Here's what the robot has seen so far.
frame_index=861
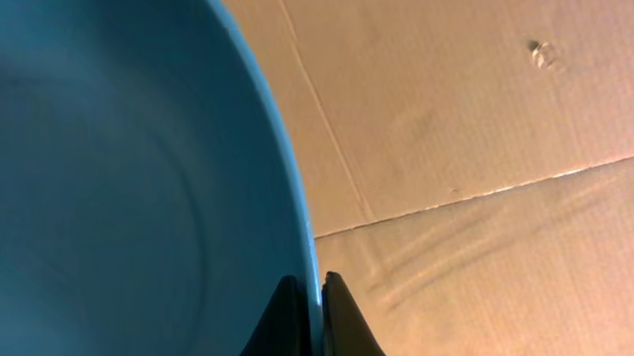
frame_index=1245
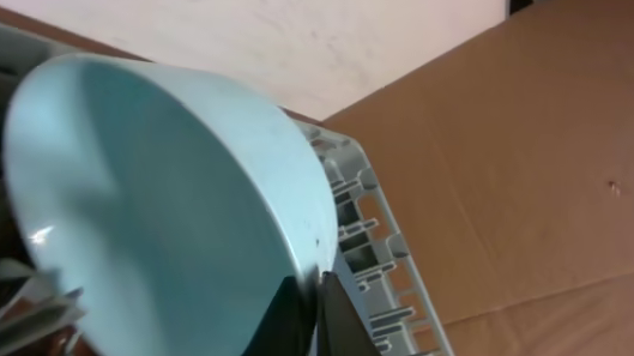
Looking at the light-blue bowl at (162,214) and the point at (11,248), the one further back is the point at (11,248).
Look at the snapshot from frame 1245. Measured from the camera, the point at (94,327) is 12.9 centimeters away.
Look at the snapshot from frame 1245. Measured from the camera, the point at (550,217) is 56.2 centimeters away.
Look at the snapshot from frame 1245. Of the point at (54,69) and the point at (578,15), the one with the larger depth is the point at (578,15).
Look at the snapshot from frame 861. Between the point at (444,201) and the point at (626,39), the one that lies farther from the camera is the point at (444,201).
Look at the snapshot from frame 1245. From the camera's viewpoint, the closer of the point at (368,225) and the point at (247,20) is the point at (247,20).
